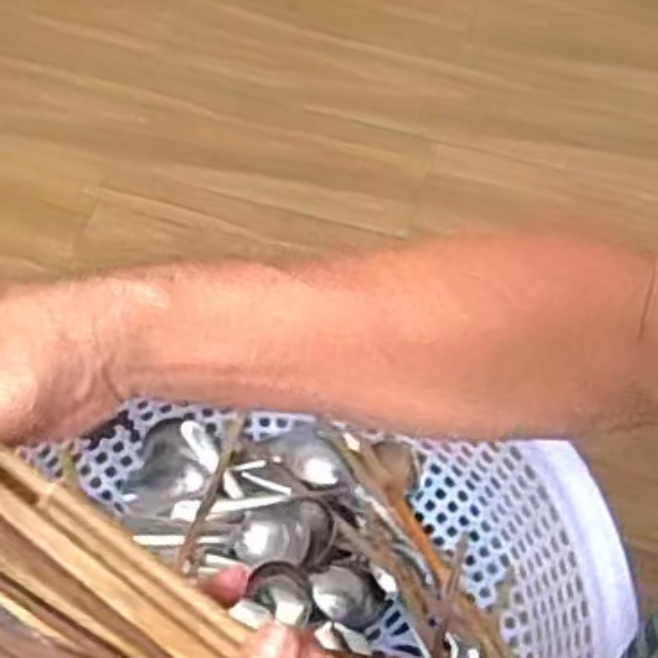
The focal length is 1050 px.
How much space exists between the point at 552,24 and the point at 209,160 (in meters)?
0.629

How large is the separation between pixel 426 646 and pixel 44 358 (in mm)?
422

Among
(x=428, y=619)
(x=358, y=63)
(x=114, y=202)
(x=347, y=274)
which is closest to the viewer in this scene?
(x=347, y=274)

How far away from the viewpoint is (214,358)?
0.403m

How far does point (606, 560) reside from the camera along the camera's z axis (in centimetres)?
58.3

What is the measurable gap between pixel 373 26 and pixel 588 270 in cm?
144.0

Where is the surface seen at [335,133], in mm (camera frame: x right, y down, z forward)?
(11, -309, 1674)

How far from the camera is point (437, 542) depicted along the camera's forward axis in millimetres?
741

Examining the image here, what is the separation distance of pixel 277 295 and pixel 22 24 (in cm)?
153.4

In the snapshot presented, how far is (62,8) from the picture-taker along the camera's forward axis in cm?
178.0

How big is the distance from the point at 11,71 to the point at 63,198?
0.296 meters

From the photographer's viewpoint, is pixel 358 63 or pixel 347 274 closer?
pixel 347 274

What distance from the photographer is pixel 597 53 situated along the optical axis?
1715 mm

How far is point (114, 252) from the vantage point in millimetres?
1608

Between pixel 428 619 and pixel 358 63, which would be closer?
pixel 428 619

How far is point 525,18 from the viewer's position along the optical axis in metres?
1.776

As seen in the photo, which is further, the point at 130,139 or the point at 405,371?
the point at 130,139

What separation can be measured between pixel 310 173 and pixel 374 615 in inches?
40.34

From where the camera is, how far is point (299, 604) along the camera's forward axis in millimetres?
684

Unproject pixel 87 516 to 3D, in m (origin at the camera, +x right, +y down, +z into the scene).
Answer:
(-0.089, 0.070, 0.391)

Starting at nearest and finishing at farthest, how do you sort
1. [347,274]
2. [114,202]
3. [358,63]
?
[347,274] < [114,202] < [358,63]

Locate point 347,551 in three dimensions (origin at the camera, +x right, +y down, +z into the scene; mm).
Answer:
(13, 155, 725)

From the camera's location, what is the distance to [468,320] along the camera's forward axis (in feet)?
1.342
